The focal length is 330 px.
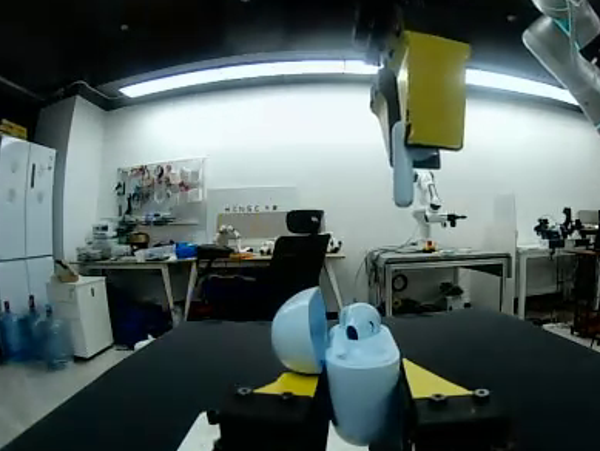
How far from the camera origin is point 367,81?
3.159 metres

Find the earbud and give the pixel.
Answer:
(403,169)

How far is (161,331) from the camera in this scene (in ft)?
8.322

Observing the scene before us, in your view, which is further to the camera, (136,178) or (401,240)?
(136,178)

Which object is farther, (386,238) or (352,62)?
(386,238)

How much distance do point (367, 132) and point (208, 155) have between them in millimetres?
1632

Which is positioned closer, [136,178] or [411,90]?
[411,90]

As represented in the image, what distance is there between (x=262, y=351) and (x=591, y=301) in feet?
11.473

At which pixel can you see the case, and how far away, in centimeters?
(355, 369), 8.3 centimeters

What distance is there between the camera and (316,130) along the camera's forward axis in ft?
10.351

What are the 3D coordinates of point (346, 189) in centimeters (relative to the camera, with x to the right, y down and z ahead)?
(43.6, -34.6, 307.0)

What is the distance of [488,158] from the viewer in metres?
2.941

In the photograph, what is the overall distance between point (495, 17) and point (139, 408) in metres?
3.929

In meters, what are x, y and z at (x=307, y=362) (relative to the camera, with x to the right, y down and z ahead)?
(0.001, 0.040, 0.090)

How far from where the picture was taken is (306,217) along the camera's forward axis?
2.064 metres

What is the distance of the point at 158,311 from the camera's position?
103.47 inches

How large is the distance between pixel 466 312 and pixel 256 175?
2769 mm

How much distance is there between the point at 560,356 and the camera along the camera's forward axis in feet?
1.022

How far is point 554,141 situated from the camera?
2.862 metres
